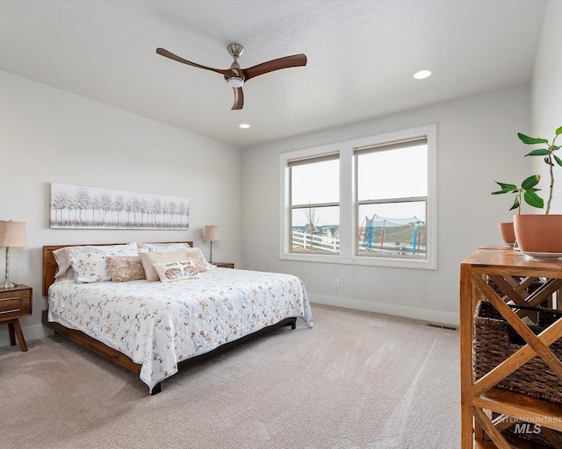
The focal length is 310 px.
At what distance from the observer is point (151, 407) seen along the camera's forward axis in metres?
2.03

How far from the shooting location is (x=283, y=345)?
10.2 ft

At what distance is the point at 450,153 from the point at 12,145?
4.87m

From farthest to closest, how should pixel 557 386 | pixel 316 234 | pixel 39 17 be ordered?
pixel 316 234 → pixel 39 17 → pixel 557 386

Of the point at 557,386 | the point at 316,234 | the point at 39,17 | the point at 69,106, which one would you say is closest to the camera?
the point at 557,386

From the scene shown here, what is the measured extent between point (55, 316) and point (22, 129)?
1979mm

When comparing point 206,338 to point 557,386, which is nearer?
point 557,386

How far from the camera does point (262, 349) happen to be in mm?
3021

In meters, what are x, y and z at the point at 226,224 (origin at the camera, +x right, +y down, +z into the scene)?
(-0.98, -0.01, 5.58)

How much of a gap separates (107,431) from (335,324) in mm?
2606

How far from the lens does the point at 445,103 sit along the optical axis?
12.6ft

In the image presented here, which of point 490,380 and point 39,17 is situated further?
point 39,17

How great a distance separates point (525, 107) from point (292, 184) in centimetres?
326

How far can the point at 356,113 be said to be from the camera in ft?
13.9

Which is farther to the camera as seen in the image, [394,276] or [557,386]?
[394,276]

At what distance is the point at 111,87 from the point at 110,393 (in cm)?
307

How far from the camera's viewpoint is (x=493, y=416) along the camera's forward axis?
1.20 meters

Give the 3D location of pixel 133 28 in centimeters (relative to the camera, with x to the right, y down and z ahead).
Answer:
(-118, -156, 247)

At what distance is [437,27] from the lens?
244cm

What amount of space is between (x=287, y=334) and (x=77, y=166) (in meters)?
3.13

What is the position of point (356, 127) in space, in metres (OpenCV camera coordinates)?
(1.10, -1.43, 4.58)

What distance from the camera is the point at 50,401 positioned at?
2102 mm

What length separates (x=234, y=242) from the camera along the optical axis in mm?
5750
